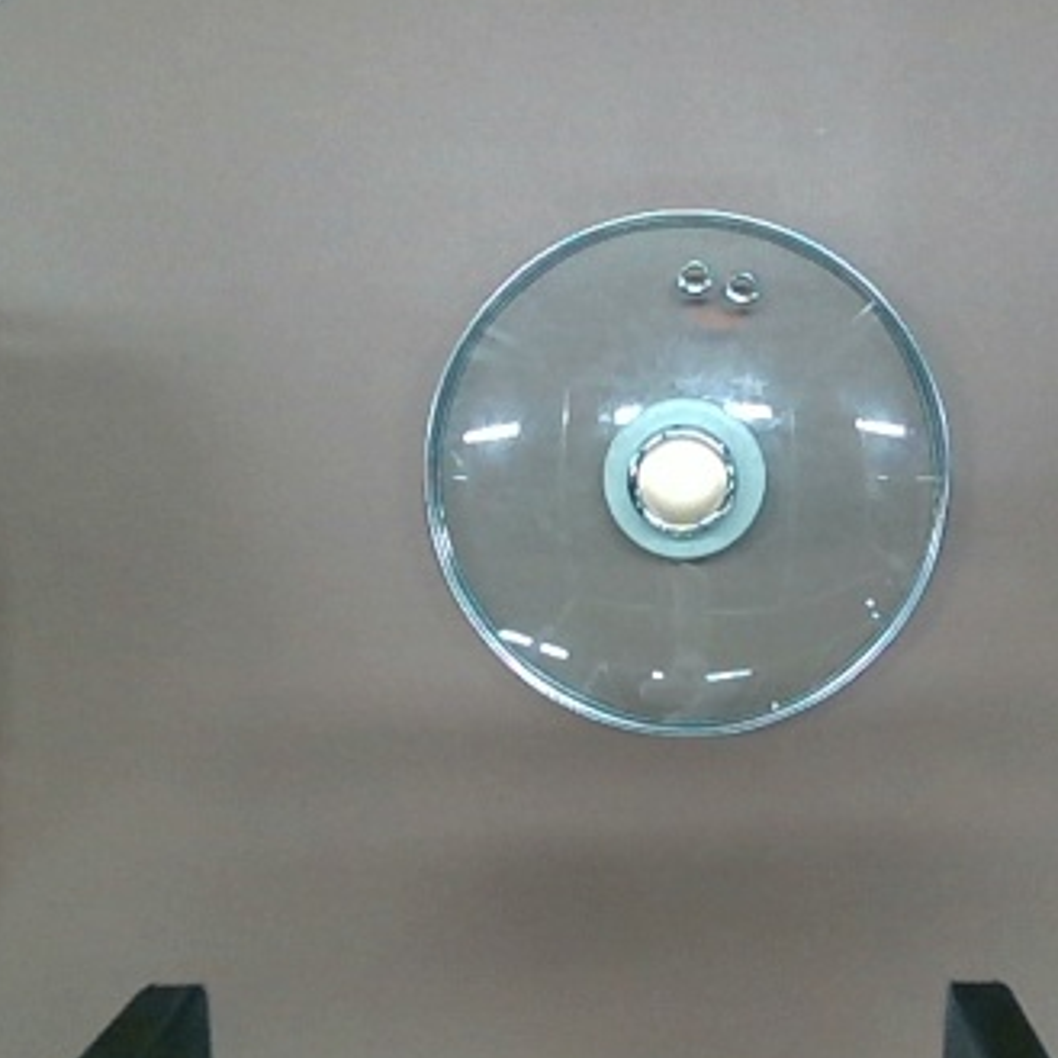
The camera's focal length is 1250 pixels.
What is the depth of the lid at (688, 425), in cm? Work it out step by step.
Real span: about 23.8 cm
Edge pixels: (688, 213), (688, 731)
Span in the image = 731 - 213 = 518 px
Depth = focal length * real span / span in the image = 1250 * 23.8 / 518 = 57.4 cm
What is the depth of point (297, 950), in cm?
60.1
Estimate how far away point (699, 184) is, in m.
0.562
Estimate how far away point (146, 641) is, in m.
0.589
